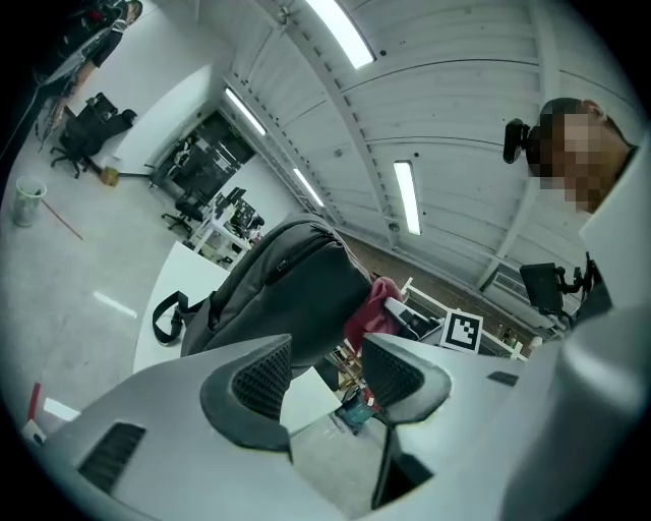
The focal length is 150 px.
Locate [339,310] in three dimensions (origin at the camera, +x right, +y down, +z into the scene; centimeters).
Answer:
(2.1, 8.6, 25.7)

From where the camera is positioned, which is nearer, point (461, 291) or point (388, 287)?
point (388, 287)

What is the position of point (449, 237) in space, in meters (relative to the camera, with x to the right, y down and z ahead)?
(2.077, -0.400, 2.210)

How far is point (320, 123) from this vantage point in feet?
6.750

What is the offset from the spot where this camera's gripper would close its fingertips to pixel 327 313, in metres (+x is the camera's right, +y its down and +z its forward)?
(-0.008, 0.033, 0.134)

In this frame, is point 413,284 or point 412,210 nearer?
point 412,210

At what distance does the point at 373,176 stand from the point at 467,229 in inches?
66.57

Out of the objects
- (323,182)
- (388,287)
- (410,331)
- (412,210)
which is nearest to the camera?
(410,331)

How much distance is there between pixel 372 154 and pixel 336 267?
8.315 feet

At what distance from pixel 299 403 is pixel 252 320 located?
380mm

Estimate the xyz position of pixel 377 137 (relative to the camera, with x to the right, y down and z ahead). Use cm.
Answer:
(68.8, -167.2, 170.4)

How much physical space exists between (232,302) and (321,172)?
3.901m

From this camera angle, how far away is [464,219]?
174.8 centimetres

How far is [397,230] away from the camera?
8.403ft

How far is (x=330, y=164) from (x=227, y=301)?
3.452 meters

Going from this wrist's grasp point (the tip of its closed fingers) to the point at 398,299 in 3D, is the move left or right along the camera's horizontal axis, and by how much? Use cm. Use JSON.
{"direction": "right", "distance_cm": 14.7}

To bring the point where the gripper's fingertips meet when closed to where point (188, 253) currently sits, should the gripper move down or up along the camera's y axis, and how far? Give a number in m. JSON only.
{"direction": "up", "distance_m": 0.088}

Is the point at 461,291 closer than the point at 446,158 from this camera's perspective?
No

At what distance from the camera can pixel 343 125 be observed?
1.651m

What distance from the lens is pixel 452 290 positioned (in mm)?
2574

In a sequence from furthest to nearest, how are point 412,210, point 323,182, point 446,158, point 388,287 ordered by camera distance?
point 323,182, point 412,210, point 446,158, point 388,287

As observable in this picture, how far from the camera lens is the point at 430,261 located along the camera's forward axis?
3.046m

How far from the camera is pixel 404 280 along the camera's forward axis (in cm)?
320.5

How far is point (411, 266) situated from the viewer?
10.743ft

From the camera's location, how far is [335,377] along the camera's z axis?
114.5 centimetres

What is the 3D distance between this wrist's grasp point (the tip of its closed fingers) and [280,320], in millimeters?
124

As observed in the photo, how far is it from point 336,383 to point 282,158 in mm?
4783
